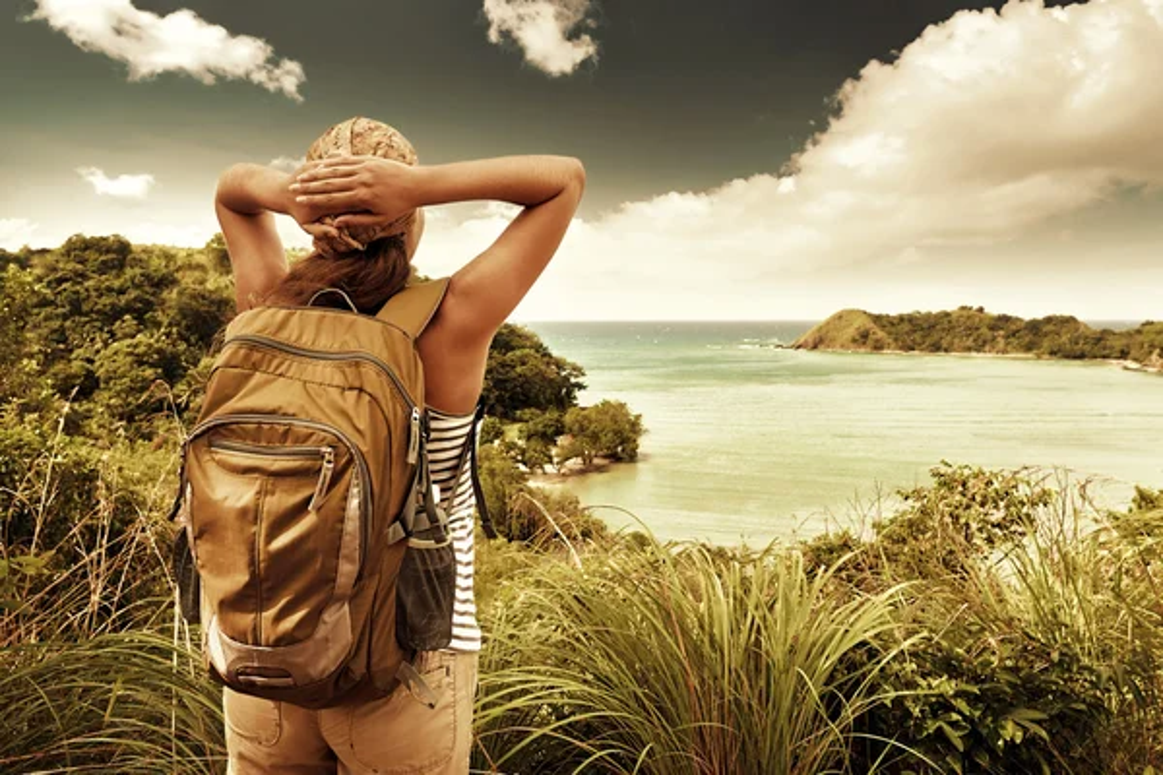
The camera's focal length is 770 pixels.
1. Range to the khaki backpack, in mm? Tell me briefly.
Around 907 mm.
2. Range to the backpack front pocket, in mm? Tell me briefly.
Around 896 mm.
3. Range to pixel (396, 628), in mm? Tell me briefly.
Around 1013 mm.
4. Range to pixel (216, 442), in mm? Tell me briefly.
Around 946 mm.
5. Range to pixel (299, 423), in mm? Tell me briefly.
Around 923 mm.
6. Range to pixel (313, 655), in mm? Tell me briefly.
Around 905 mm.
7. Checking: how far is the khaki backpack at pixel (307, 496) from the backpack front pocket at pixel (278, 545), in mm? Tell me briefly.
I'd say 63 mm.
